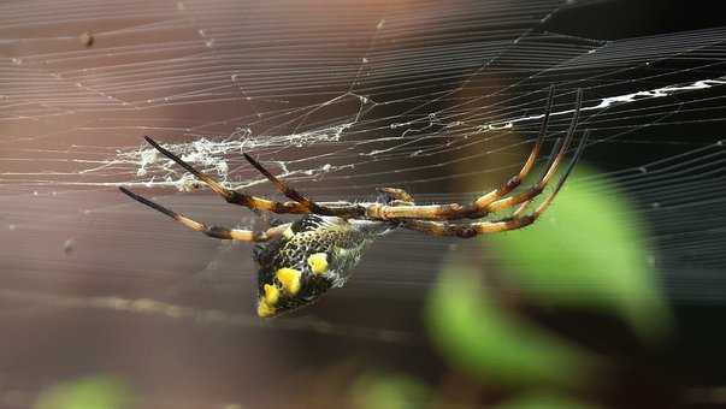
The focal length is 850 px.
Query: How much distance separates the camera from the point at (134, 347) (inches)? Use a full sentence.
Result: The estimated depth of the point at (134, 347) from the camera is 6.7 inches.
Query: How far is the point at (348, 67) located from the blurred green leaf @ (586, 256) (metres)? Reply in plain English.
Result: Straight-line distance, the point at (348, 67) to the blurred green leaf @ (586, 256): 0.046 metres.
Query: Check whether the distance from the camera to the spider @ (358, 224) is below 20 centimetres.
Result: yes
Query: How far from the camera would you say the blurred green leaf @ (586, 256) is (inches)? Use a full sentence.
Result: From the viewpoint of this photo, the blurred green leaf @ (586, 256) is 4.8 inches away.
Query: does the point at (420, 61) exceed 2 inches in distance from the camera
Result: yes
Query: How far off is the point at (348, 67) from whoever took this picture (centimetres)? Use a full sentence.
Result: The point at (348, 67) appears at a camera distance of 10.4 centimetres.
